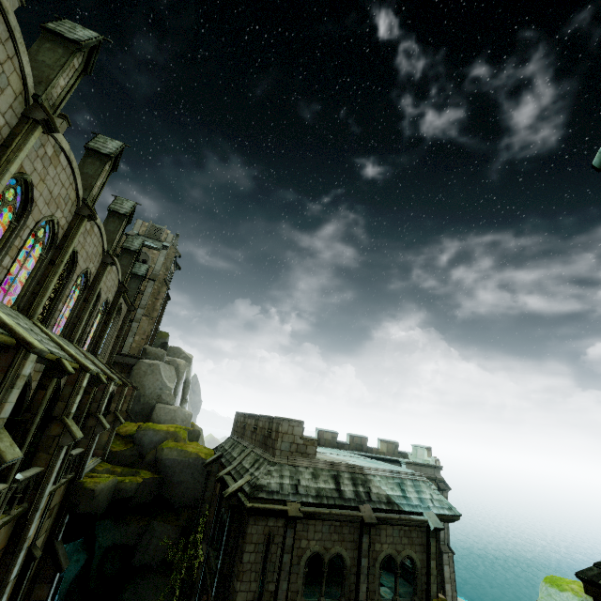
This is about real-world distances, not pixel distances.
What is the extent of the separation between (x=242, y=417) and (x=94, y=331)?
1391 cm

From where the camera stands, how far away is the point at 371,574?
13703 mm

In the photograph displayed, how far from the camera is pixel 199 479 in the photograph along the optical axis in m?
23.3

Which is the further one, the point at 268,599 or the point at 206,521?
the point at 206,521

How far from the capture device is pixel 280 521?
518 inches

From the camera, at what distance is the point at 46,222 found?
45.5 ft

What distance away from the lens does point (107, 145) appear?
17.4m

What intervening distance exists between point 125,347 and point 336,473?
90.3 ft

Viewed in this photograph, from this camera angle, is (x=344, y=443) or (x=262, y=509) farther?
(x=344, y=443)

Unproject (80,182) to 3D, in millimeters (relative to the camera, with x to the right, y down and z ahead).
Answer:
(-11118, -5950, 15172)

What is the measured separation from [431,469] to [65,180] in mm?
35068

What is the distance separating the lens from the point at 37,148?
11586mm

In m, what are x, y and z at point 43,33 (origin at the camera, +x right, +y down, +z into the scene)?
(-9.70, -10.09, 11.35)

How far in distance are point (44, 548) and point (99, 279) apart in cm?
1524

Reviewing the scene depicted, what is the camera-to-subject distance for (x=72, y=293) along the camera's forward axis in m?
18.6

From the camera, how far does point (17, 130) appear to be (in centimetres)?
1020

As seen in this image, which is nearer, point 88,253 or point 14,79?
point 14,79

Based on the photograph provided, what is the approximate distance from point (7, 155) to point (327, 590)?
23659 mm

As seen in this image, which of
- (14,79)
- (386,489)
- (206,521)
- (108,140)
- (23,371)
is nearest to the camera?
(23,371)

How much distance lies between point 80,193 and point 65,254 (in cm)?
322

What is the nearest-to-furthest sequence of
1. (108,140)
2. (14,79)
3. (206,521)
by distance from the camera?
1. (14,79)
2. (108,140)
3. (206,521)

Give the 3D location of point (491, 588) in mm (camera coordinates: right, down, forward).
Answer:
(44436, 66927, 69875)

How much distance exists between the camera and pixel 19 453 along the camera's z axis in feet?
26.9
